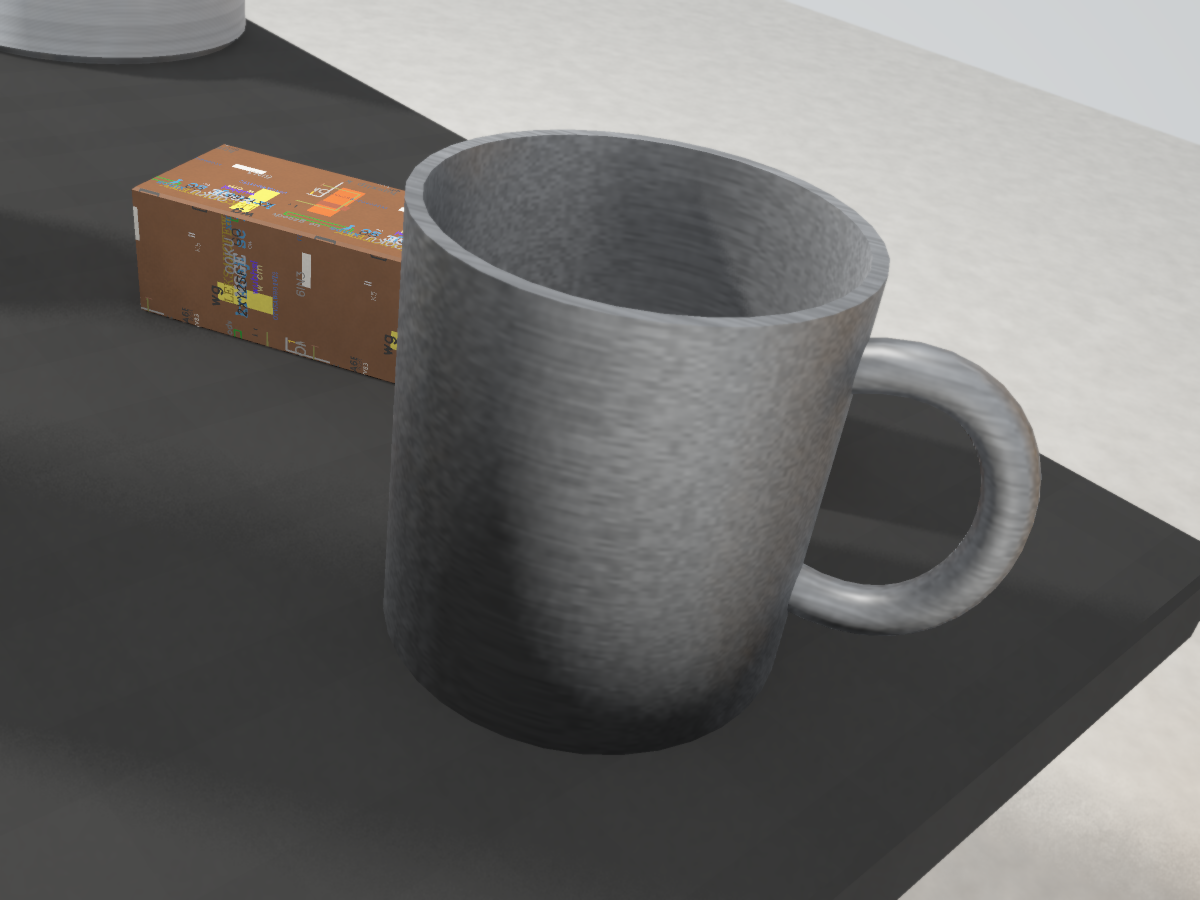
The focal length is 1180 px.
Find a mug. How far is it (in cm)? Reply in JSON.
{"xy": [646, 439], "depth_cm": 18.1}
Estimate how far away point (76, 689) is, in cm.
21.5
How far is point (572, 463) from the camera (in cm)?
18.5
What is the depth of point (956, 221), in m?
3.149
